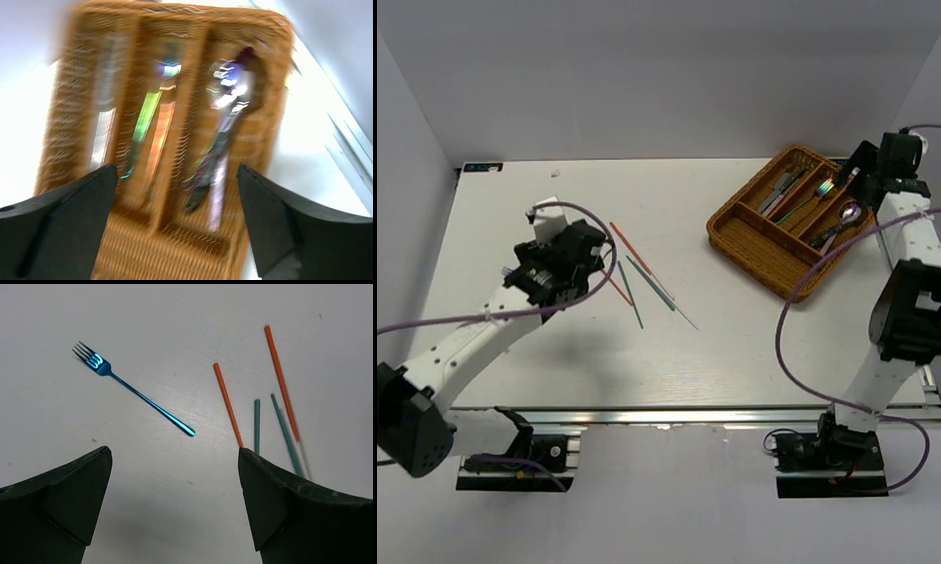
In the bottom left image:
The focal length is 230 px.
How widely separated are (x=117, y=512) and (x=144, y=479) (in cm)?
5.8

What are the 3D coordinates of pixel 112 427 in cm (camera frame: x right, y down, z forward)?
(-10.1, 0.1, 33.1)

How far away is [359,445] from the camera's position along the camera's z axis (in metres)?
0.345

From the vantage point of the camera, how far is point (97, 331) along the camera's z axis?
1.151 feet

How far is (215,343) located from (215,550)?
30.4 centimetres

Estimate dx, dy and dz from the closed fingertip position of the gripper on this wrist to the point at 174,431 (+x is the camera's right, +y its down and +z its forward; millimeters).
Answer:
(-7, -9, 185)

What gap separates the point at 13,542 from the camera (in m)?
0.067

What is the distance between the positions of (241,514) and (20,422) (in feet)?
1.123

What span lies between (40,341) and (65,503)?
0.344 m

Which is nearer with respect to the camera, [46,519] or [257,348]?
[46,519]

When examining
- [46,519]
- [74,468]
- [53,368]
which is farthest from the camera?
[53,368]

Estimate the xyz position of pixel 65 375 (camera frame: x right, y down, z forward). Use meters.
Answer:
(-0.174, -0.075, 0.339)

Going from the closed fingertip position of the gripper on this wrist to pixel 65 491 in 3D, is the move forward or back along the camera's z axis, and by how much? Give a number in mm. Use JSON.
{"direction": "back", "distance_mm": 57}

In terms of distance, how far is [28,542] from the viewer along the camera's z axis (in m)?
0.072

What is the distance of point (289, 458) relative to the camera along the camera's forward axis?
33.7 cm

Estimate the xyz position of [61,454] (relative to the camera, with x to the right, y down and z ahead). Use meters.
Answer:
(-0.171, 0.040, 0.323)

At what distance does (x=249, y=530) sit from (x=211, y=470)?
9.8cm

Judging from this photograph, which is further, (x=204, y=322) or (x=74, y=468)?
(x=204, y=322)

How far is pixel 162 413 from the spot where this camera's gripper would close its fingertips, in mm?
192

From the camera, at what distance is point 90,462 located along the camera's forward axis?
11.6 centimetres

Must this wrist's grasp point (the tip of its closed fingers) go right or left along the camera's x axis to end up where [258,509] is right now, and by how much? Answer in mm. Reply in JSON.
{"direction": "right", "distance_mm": 42}

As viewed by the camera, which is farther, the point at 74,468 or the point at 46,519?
the point at 74,468

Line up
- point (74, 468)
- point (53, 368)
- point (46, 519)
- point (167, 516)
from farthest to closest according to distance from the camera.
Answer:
point (53, 368), point (167, 516), point (74, 468), point (46, 519)

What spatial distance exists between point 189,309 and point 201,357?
0.083 meters

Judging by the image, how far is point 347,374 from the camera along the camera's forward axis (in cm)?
36.1

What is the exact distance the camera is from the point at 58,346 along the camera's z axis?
0.345 metres

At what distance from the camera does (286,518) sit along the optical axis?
0.259 ft
